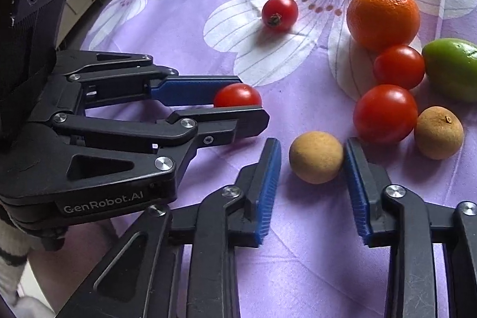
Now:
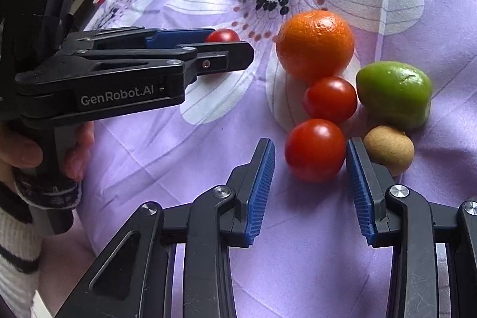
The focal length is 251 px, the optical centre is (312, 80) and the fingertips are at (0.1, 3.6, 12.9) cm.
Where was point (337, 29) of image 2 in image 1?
[410, 3]
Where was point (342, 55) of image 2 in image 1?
[413, 27]
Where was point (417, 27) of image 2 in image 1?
[473, 15]
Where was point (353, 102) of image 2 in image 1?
[422, 70]
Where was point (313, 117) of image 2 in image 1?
[383, 83]
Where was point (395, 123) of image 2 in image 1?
[455, 97]
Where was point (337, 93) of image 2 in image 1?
[408, 60]
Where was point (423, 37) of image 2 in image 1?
out of view
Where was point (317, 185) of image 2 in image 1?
[387, 147]
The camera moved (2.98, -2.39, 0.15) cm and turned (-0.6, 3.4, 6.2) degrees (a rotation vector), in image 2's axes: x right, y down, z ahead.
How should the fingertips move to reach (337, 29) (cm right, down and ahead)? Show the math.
In image 1: (410, 3)
Lens distortion: too large to triangulate
Estimated depth ≈ 13.5 cm
Right of the camera = (x − centre x) × depth / focal length = (337 − 312) × 13.5 / 251 = 1.3 cm
Down from the camera = (y − centre y) × depth / focal length = (29 − 80) × 13.5 / 251 = -2.7 cm
From the fingertips = (right, down, depth) − fingertips = (1.3, -2.7, 13.5) − (0.1, 3.6, 12.9) = (1.2, -6.3, 0.6) cm
Between the fingers? no
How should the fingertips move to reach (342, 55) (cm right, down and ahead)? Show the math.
In image 1: (413, 27)
Lens distortion: too large to triangulate
Estimated depth ≈ 13.6 cm
Right of the camera = (x − centre x) × depth / focal length = (342 − 312) × 13.6 / 251 = 1.6 cm
Down from the camera = (y − centre y) × depth / focal length = (55 − 80) × 13.6 / 251 = -1.4 cm
From the fingertips = (right, down, depth) − fingertips = (1.6, -1.4, 13.6) − (0.1, 3.6, 12.9) = (1.5, -5.0, 0.7) cm
Between the fingers? no
